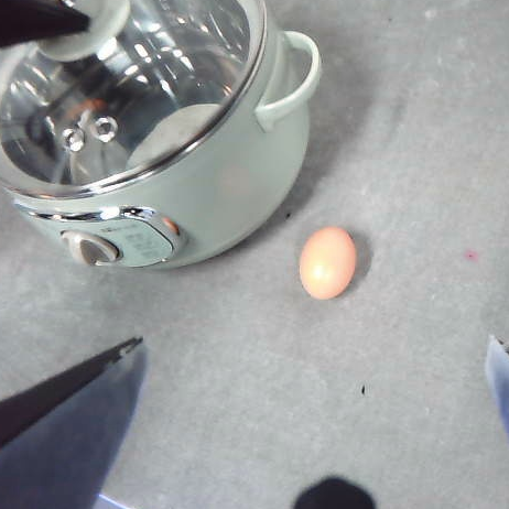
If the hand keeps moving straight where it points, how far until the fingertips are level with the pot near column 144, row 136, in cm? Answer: 36.6 centimeters.
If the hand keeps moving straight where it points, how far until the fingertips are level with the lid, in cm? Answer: 33.1 centimeters.
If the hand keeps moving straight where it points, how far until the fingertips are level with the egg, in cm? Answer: 22.8 centimeters.
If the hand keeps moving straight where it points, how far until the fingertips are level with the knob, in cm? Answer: 21.4 centimeters.
